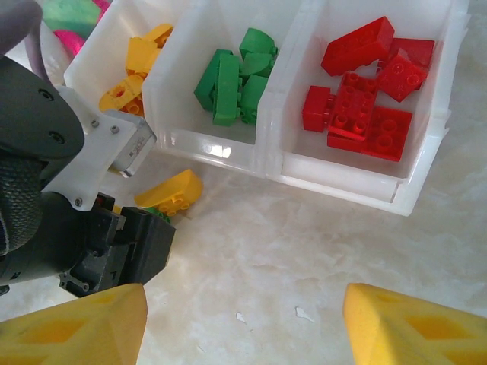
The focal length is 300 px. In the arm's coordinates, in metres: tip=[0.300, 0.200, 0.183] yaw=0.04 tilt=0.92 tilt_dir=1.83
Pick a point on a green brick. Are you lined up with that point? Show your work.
Green brick: at (203, 91)
Going straight down, the gripper lands at: (302, 315)
Offset right in the picture ≈ -0.082 m
Offset up in the picture ≈ 0.220 m
Picture right, in the arm's axes = (cos(yaw), sin(yaw)) = (cos(0.04), sin(0.04)) = (0.999, 0.040)
Picture up, in the arm's axes = (-sin(yaw), cos(yaw)) = (-0.040, 0.999)
Move = offset right · picture right + offset up · picture up = -0.082 · (0.999, 0.040) + 0.220 · (-0.040, 0.999) = (-0.091, 0.216) m
New position = tip + move = (0.300, 0.200) + (-0.091, 0.216) = (0.209, 0.416) m
Distance to move = √((-0.091)² + 0.216²) = 0.234 m
Lined up (within 0.02 m)? 0.234 ≥ 0.02, so no
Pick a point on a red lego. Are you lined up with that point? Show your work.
Red lego: at (364, 46)
Going straight down, the gripper lands at: (302, 315)
Offset right in the picture ≈ 0.080 m
Offset up in the picture ≈ 0.223 m
Picture right, in the arm's axes = (cos(yaw), sin(yaw)) = (cos(0.04), sin(0.04)) = (0.999, 0.040)
Picture up, in the arm's axes = (-sin(yaw), cos(yaw)) = (-0.040, 0.999)
Move = offset right · picture right + offset up · picture up = 0.080 · (0.999, 0.040) + 0.223 · (-0.040, 0.999) = (0.071, 0.226) m
New position = tip + move = (0.300, 0.200) + (0.071, 0.226) = (0.371, 0.426) m
Distance to move = √(0.071² + 0.226²) = 0.237 m
Lined up (within 0.02 m)? 0.237 ≥ 0.02, so no
